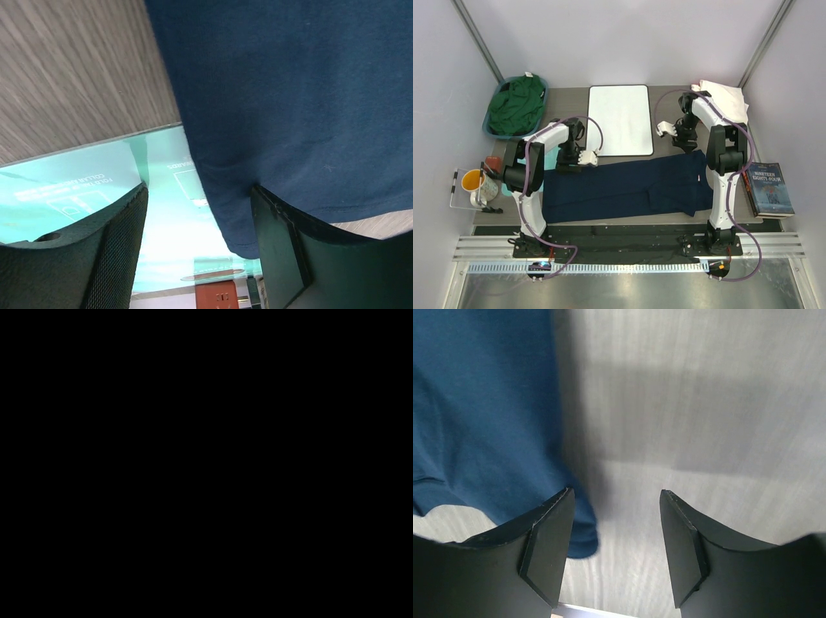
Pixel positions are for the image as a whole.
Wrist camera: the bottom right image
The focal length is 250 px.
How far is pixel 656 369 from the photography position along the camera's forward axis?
0.421 ft

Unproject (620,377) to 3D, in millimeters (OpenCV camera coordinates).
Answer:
(0, -46, 134)

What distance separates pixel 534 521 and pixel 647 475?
98 millimetres

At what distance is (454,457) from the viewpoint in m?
0.17

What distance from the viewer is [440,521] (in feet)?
0.84

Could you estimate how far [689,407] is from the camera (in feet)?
0.45

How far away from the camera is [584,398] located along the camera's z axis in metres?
0.14

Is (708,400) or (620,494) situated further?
(620,494)

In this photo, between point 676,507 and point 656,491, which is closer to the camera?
point 676,507

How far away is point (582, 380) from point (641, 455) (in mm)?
59

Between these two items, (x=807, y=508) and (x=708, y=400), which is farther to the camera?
(x=807, y=508)

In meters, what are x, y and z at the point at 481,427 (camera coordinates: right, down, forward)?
(-0.084, -0.021, 0.151)

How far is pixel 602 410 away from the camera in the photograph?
0.15 metres

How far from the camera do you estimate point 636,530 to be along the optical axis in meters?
0.22

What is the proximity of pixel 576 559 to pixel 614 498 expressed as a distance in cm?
5.8

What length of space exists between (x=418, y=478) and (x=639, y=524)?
0.18 meters

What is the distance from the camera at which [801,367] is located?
4.62 inches
